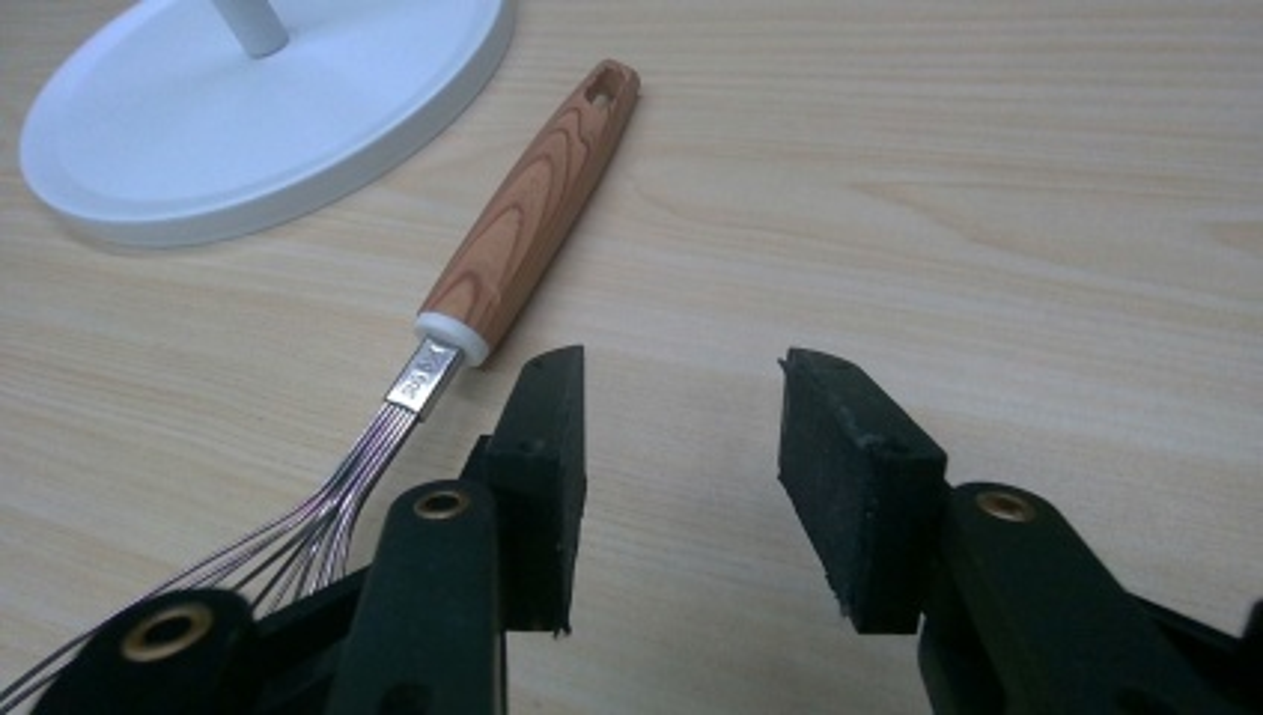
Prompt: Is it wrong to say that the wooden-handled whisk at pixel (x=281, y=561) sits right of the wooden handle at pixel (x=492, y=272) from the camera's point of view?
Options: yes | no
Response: yes

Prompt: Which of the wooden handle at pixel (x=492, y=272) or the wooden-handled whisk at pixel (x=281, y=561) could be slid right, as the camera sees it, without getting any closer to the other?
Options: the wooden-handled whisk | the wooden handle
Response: the wooden handle

